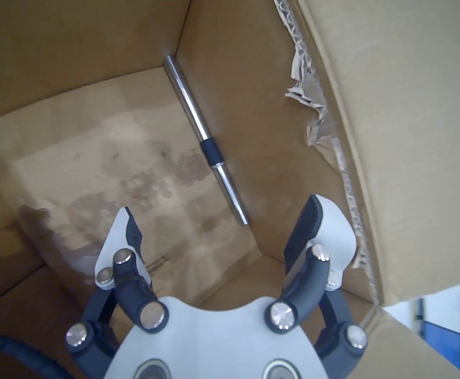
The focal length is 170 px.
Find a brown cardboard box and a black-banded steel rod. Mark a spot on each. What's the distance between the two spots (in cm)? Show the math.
Brown cardboard box: at (80, 154), depth: about 17.2 cm
Black-banded steel rod: at (210, 148), depth: about 21.7 cm
Offset across the image: about 12.8 cm
Depth offset = 21.7 - 17.2 = 4.5 cm
Straight-line distance = sqrt(offset across the image^2 + depth offset^2) = sqrt(12.8^2 + 4.5^2) = 13.6 cm
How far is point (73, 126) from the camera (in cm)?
16.9
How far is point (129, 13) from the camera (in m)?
0.119
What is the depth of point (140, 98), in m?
0.195
